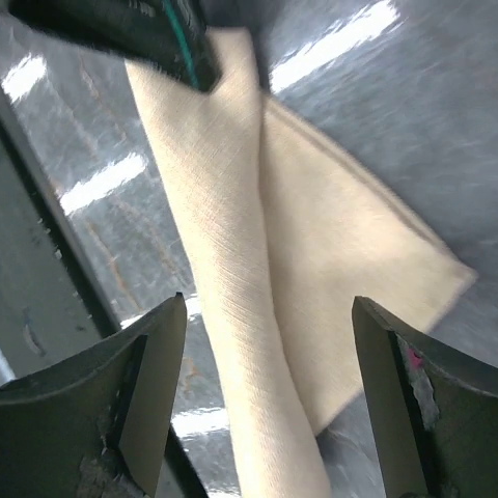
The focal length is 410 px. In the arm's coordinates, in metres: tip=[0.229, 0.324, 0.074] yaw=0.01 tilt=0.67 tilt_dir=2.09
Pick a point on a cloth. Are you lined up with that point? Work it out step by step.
Cloth: at (291, 232)
Going straight down, the gripper lands at: (314, 256)
Error right in the picture ≈ -0.013 m
Error up in the picture ≈ 0.012 m
Picture right, in the arm's axes = (cos(yaw), sin(yaw)) = (cos(0.01), sin(0.01)) = (1.000, 0.010)
Picture up, in the arm's axes = (-sin(yaw), cos(yaw)) = (-0.010, 1.000)
Move = error right × picture right + error up × picture up = -0.013 × (1.000, 0.010) + 0.012 × (-0.010, 1.000) = (-0.013, 0.012) m
New position = tip + move = (0.229, 0.324) + (-0.013, 0.012) = (0.216, 0.336) m
Length of the move = √((-0.013)² + 0.012²) = 0.018 m
Lined up (within 0.02 m)? 0.018 < 0.02, so yes
